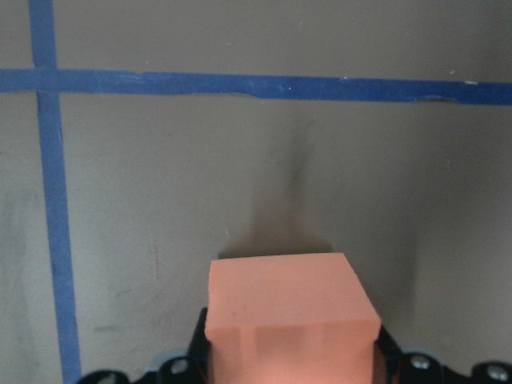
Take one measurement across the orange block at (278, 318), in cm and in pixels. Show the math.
Real size ≈ 5.9 cm
Edges: (207, 318), (378, 318)
Size in the image = 378 - 207 = 171 px
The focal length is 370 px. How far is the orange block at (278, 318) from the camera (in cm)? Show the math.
Distance from the camera = focal length * real size / size in the image = 370 * 5.9 / 171 = 12.8 cm
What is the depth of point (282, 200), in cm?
17.3
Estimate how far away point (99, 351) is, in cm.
18.8
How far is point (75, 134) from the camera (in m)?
0.164
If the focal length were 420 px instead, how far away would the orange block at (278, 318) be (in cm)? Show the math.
Distance from the camera = focal length * real size / size in the image = 420 * 5.9 / 171 = 14.5 cm
